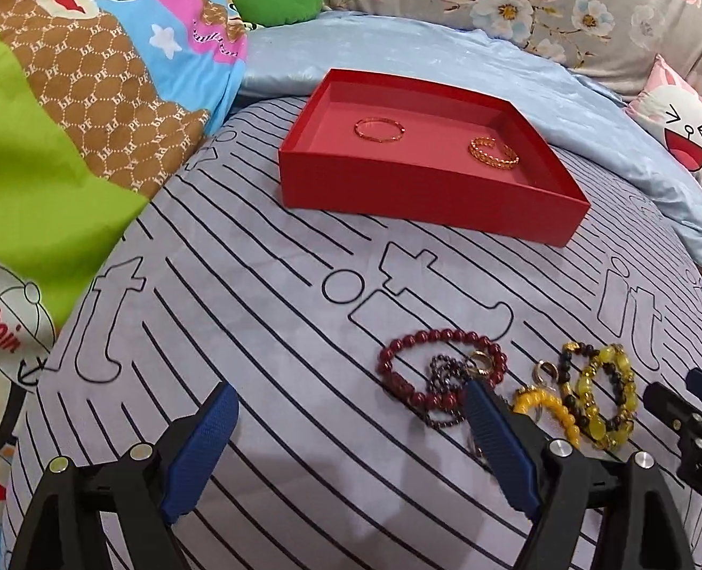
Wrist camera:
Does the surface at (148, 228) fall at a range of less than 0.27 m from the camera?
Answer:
yes
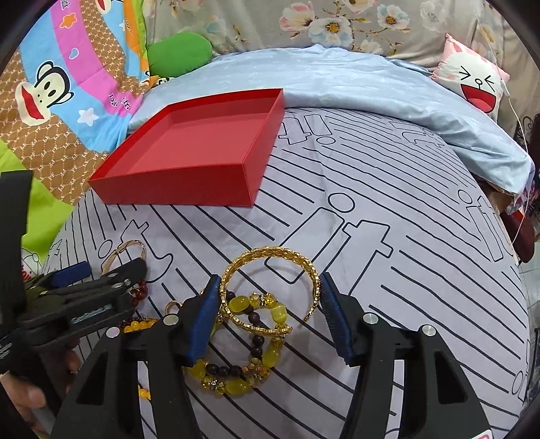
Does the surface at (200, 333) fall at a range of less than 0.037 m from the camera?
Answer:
no
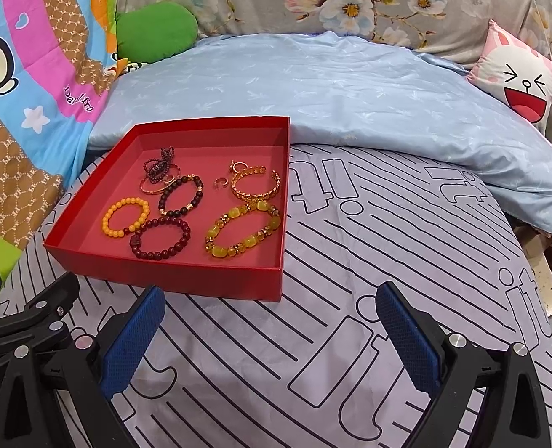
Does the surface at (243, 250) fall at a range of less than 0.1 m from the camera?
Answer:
no
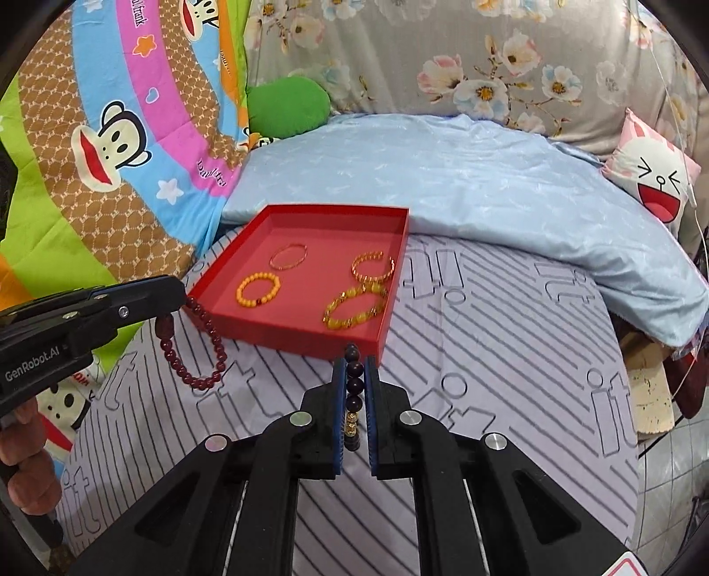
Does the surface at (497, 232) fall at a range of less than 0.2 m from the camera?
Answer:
no
